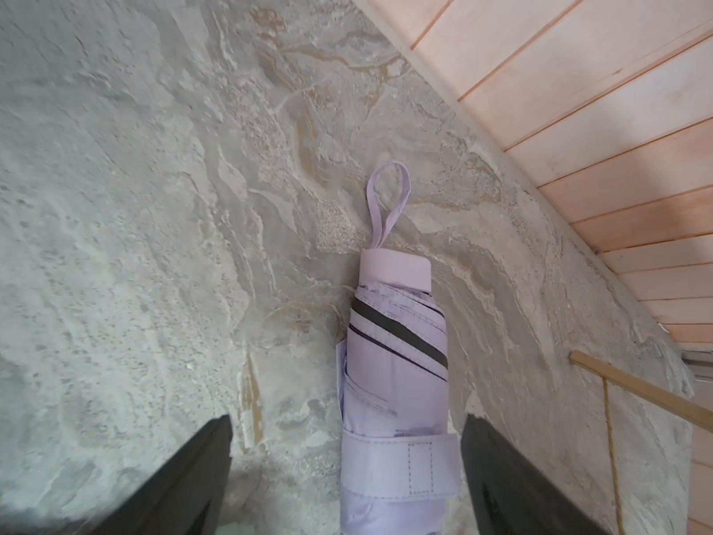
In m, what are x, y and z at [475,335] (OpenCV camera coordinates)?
(0.102, 0.054, 0.262)

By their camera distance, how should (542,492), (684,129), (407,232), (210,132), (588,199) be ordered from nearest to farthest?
(542,492) → (210,132) → (407,232) → (684,129) → (588,199)

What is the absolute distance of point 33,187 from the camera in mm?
142

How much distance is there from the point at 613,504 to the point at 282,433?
1.216ft

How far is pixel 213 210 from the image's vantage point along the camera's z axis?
178 millimetres

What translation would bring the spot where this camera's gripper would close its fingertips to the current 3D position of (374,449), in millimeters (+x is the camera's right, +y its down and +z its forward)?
(12, 46, 75)

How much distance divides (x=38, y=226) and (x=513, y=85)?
376 mm

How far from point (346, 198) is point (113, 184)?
139mm

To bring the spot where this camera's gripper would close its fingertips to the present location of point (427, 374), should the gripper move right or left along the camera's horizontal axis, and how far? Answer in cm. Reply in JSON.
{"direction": "right", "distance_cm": 4.5}

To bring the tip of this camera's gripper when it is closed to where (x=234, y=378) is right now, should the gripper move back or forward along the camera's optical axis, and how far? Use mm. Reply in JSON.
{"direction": "forward", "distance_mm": 76}

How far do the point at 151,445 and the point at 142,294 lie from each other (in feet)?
0.237

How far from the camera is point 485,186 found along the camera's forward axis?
0.293m

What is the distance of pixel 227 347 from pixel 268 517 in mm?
92

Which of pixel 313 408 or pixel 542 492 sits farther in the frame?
pixel 313 408

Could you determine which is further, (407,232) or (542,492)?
(407,232)

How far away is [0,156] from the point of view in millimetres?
137

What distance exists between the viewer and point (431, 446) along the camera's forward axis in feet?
0.582

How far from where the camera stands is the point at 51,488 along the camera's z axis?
0.132m

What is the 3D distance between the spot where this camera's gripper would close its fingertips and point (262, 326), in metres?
0.104

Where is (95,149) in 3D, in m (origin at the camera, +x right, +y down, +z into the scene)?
(-0.139, -0.059, 0.155)

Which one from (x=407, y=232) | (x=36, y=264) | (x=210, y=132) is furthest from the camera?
(x=407, y=232)

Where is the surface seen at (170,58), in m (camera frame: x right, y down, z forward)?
(-0.113, -0.119, 0.177)

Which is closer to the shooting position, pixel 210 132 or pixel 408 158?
pixel 210 132

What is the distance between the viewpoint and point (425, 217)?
0.826ft

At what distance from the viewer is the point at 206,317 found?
169 millimetres

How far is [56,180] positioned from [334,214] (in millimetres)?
151

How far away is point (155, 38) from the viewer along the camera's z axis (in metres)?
0.175
